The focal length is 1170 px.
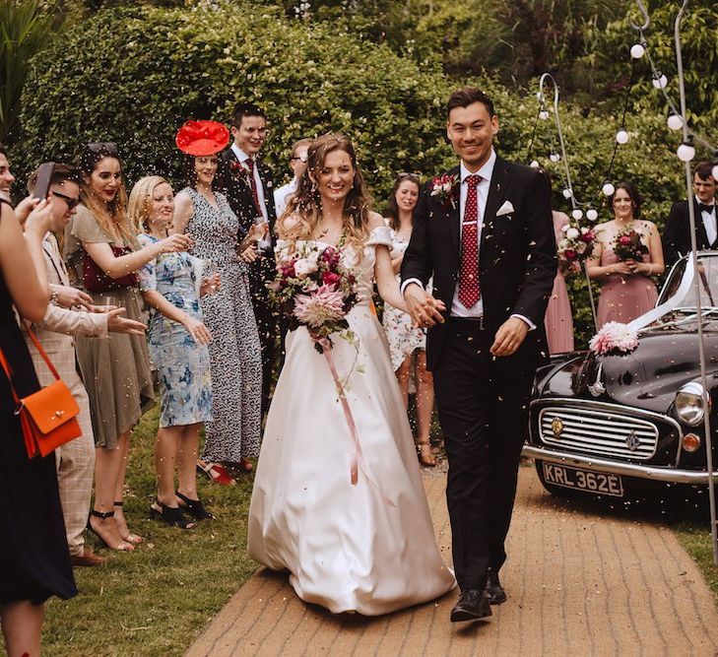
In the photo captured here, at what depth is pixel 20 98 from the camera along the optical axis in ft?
43.5

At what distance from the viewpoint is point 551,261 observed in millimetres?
5441

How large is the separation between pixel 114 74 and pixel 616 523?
7050 millimetres

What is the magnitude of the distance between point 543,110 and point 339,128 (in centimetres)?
205

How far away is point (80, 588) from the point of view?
607 centimetres

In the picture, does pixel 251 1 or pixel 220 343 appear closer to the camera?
pixel 220 343

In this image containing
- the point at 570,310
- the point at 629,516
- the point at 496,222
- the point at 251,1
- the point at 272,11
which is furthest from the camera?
the point at 251,1

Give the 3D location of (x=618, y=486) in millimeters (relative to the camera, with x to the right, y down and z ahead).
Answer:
(1667, 1014, 7559)

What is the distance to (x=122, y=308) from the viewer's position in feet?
17.3

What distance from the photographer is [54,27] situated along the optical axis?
16.6 m

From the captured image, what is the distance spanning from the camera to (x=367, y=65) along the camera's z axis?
12414mm

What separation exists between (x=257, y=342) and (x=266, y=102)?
367 cm

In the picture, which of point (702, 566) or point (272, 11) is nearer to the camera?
point (702, 566)

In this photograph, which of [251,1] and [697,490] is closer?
[697,490]

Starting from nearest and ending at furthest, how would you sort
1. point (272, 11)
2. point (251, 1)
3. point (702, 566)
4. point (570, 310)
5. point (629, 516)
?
point (702, 566) → point (629, 516) → point (570, 310) → point (272, 11) → point (251, 1)

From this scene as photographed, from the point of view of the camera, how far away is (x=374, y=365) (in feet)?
19.7

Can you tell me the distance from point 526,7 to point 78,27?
47.6 ft

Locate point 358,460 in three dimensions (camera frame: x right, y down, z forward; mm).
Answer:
(-5, 643, 5727)

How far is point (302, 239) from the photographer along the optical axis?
20.8 feet

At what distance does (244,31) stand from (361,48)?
3.34 meters

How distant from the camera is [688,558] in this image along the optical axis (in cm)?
668

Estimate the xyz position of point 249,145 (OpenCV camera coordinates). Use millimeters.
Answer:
(-845, -1416, 9078)

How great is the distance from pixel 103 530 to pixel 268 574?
1.15 meters
